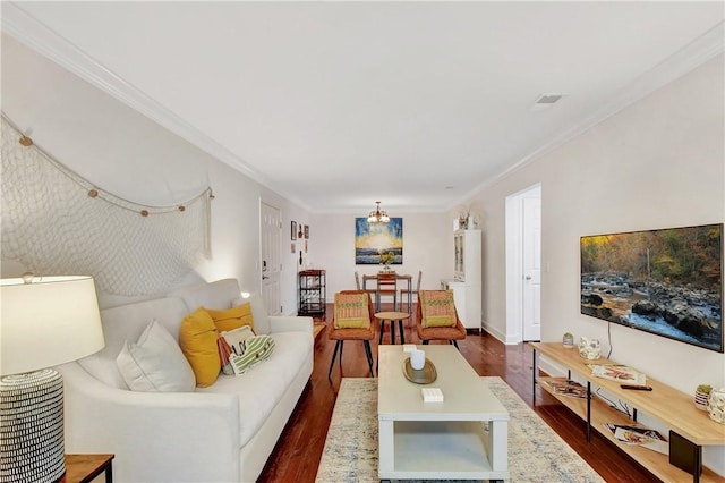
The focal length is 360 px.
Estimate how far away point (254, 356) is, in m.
2.637
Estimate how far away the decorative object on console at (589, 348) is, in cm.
272.9
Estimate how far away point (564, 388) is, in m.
2.932
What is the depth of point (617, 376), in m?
2.326
